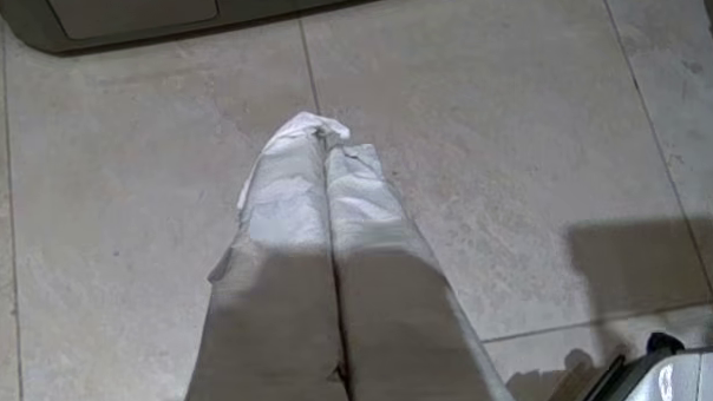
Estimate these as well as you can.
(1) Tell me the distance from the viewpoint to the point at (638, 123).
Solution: 83.7 cm
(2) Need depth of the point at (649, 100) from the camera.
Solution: 84.6 cm
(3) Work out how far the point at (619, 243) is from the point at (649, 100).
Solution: 16.3 cm
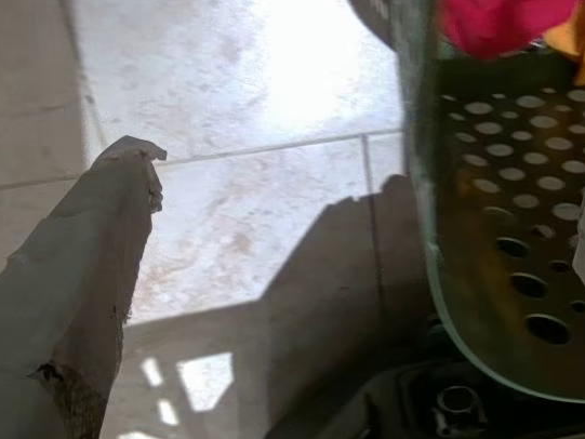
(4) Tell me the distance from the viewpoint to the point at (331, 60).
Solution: 56.5 cm
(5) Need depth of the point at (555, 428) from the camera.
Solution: 36.8 cm
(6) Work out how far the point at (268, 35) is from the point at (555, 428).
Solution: 35.8 cm
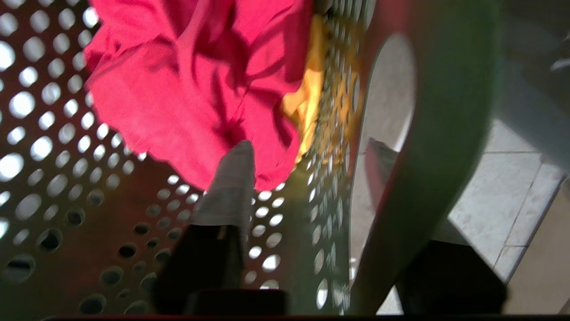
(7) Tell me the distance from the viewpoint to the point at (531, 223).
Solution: 50.5 cm
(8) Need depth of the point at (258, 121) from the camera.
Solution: 25.6 cm
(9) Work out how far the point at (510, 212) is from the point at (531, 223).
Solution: 4.6 cm
